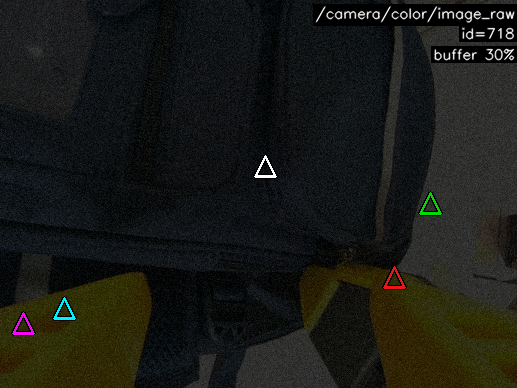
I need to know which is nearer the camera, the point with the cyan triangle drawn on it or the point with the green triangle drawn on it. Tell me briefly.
The point with the cyan triangle drawn on it is nearer.
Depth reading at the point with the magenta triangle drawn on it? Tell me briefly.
Depth: 65 mm.
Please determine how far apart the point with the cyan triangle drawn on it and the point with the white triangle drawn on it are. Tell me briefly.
Estimated: 104 mm.
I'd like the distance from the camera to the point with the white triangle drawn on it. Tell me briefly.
Around 155 mm.
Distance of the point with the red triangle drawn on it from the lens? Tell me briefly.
Roughly 86 mm from the viewpoint.
